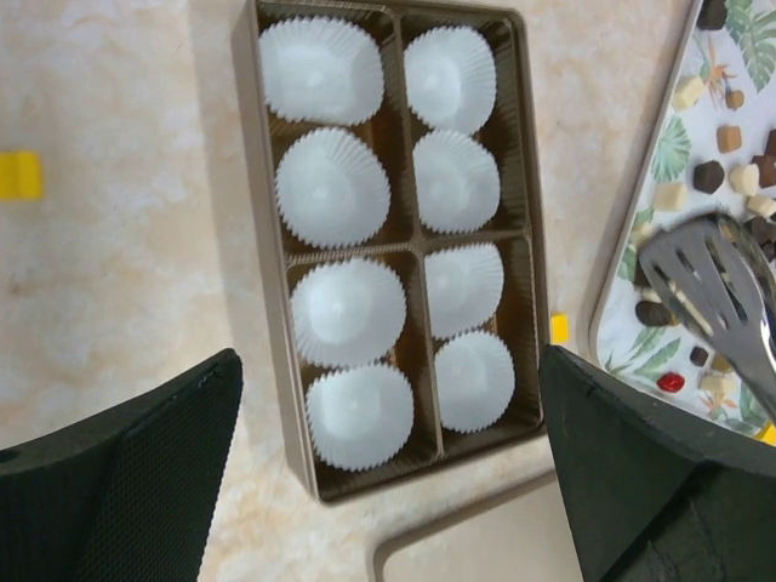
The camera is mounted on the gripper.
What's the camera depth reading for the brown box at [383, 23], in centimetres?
34.6 cm
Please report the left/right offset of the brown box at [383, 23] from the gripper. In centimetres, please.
0.5 cm left
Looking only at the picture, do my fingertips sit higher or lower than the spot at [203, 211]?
lower
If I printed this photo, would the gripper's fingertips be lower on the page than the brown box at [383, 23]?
yes
